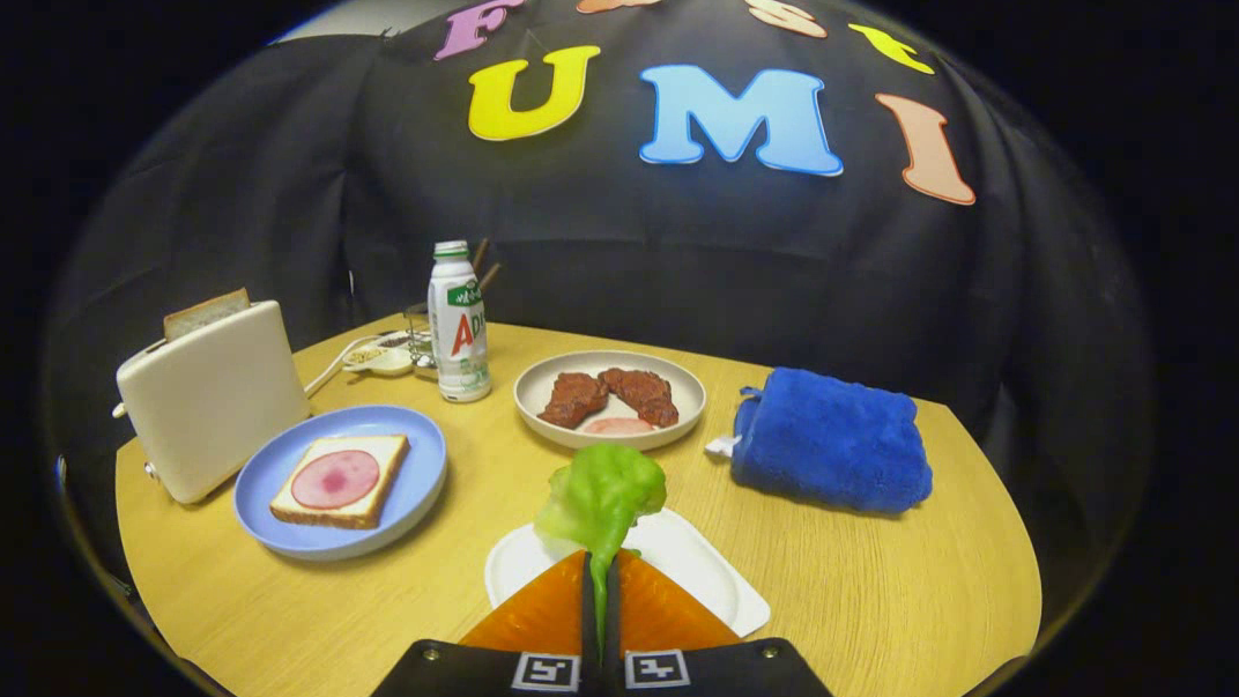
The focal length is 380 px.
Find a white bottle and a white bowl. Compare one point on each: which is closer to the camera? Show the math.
White bottle: pixel (455, 305), depth: about 36.6 cm
White bowl: pixel (590, 360), depth: about 49.9 cm
Depths: 36.6 < 49.9
Answer: white bottle
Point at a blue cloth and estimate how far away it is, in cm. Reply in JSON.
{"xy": [831, 450], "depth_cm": 25.4}
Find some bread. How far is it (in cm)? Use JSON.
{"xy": [333, 496], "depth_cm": 22.9}
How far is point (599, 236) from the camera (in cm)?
59.8
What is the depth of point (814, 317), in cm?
53.6
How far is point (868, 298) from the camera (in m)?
0.482
